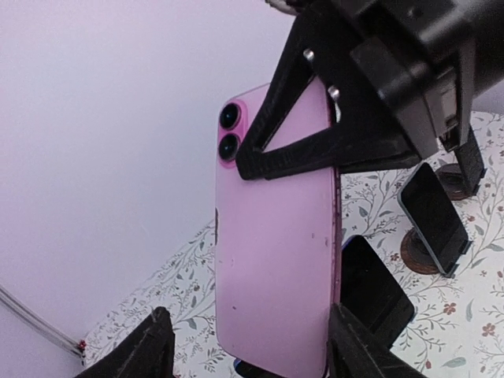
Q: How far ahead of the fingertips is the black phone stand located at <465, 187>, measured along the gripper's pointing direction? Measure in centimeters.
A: The along-axis distance from the fingertips to the black phone stand located at <465, 187> works out to 25.5 centimeters.
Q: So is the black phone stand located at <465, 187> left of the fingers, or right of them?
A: To bring the tool in line with the black phone stand located at <465, 187>, nudge it right.
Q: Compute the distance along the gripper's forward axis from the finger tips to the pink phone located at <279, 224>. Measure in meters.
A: Projected onto the approach axis, the distance from the fingertips to the pink phone located at <279, 224> comes to 0.035 meters.
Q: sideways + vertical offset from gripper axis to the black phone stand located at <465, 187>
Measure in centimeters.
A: To center the black phone stand located at <465, 187> on the tool axis, the gripper moves 36.0 centimeters to the right and 6.7 centimeters down.
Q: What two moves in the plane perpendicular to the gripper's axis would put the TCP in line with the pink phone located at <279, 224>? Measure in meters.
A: To center the pink phone located at <279, 224> on the tool axis, the gripper moves 0.012 meters to the right and 0.021 meters up.
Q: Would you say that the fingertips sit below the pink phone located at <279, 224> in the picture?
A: Yes.
